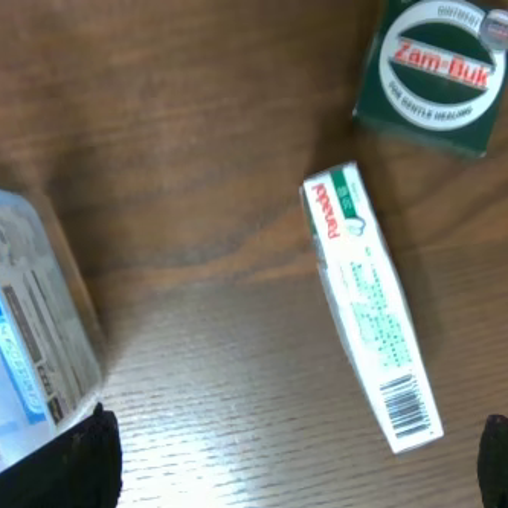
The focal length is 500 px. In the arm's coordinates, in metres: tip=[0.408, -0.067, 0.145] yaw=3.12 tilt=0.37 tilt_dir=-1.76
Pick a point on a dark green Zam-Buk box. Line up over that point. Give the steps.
Dark green Zam-Buk box: at (444, 48)
Going straight down, the gripper lands at: (281, 320)
Gap right in the picture ≈ 0.071 m
Gap up in the picture ≈ 0.125 m
Picture right, in the arm's axes = (cos(yaw), sin(yaw)) = (cos(3.12), sin(3.12)) = (-1.000, 0.022)
Picture up, in the arm's axes = (-sin(yaw), cos(yaw)) = (-0.022, -1.000)
Move = gap right × picture right + gap up × picture up = 0.071 × (-1.000, 0.022) + 0.125 × (-0.022, -1.000) = (-0.074, -0.123) m
Target = tip + move = (0.408, -0.067) + (-0.074, -0.123) = (0.334, -0.190) m
Length of the move = √((-0.074)² + (-0.123)²) = 0.144 m
Lined up already (within 0.02 m)? 0.144 ≥ 0.02, so no
